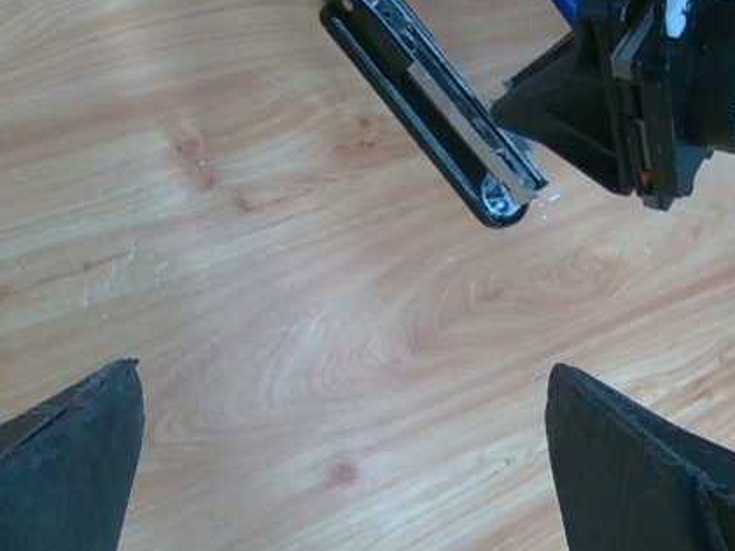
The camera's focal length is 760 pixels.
**Is distance camera to the spot at x=683, y=273 smaller than 200 millimetres?**
nope

**Depth estimate for the spot at x=368, y=251, please. Tell me briefly.**
Roughly 387 millimetres.

**Next, the distance between the spot at x=314, y=306 and the spot at x=678, y=238. Tell me briefly.**
About 253 millimetres apart.

**What depth does the camera see the spot at x=279, y=308 at? Tell me briefly.**
Somewhere near 365 millimetres.

**Guess how far the spot at x=352, y=258 is from the lens. Answer in a sentence.**
I'd say 383 millimetres.

**For this image, determine the depth of the spot at x=338, y=7. Tell me briefly.**
Close to 375 millimetres.

**Of the spot at x=678, y=238 and the spot at x=314, y=306, which is a longer way from the camera? Answer in a sentence.**
The spot at x=678, y=238, it's more distant.

**Now find how far the spot at x=352, y=258 is from the spot at x=368, y=251. Tell me briefly.**
Around 10 millimetres.

